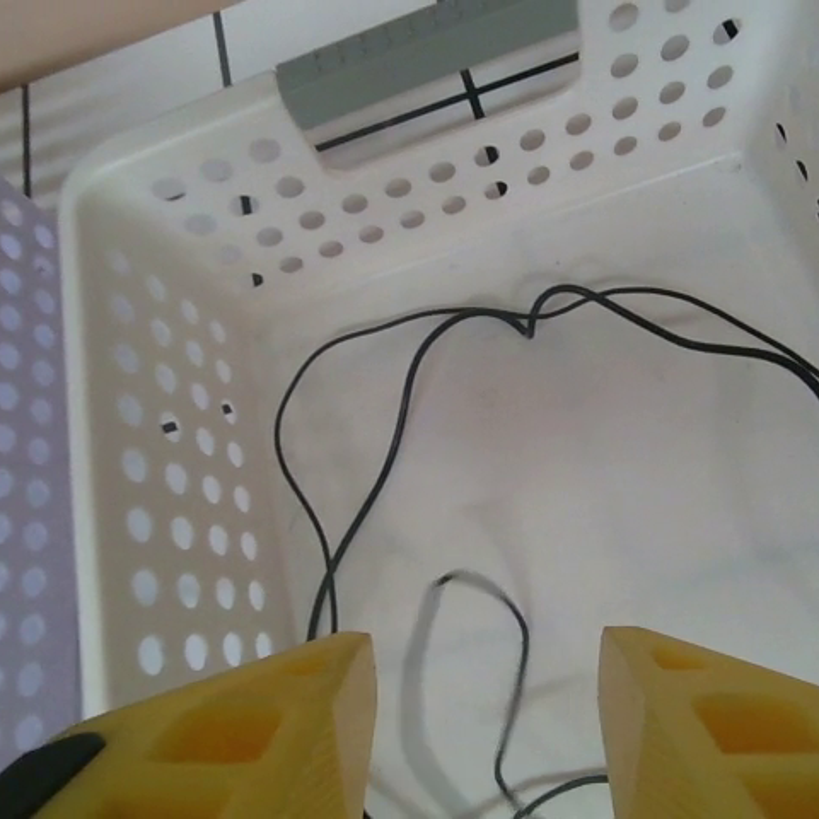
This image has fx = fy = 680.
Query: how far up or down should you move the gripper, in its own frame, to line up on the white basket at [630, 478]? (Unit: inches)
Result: 1.4 down
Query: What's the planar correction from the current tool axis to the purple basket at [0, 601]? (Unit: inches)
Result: 5.5 left; 2.5 down
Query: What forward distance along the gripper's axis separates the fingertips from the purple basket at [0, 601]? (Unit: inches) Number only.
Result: 3.2
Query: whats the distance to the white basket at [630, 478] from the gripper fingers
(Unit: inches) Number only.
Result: 4.8
